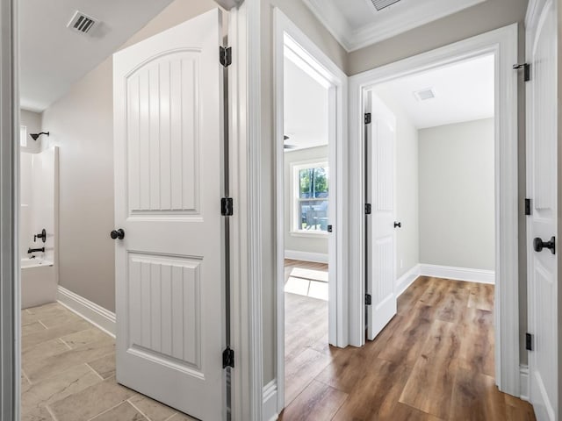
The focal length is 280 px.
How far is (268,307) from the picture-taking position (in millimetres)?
1463

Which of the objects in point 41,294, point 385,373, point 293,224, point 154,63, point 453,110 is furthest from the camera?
point 293,224

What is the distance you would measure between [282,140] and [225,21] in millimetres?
666

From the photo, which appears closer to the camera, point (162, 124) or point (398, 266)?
point (162, 124)

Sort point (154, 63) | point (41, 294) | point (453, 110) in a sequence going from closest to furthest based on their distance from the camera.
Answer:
point (154, 63) < point (41, 294) < point (453, 110)

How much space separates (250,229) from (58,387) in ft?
5.52

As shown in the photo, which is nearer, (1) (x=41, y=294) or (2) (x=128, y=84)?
(2) (x=128, y=84)

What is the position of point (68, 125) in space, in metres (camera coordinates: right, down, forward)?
(-2.42, -0.97, 3.15)

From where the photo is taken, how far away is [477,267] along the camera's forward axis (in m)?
4.26

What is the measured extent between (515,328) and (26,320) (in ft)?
13.8

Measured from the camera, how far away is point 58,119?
3.43 m

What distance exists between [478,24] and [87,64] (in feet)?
10.9

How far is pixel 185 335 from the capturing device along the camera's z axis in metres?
1.46

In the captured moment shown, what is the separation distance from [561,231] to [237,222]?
47.7 inches

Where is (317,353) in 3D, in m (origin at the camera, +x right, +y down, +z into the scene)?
(0.28, 1.11, 2.13)

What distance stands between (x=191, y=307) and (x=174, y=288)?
0.15 metres

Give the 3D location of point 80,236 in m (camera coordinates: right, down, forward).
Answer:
(-2.09, 0.27, 2.87)

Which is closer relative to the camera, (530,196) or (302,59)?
(530,196)

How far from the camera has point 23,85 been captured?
311 centimetres

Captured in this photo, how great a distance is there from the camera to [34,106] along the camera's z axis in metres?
3.77

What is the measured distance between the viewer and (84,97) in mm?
2869

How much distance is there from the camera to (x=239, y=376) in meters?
1.33

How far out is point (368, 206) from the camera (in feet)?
7.57
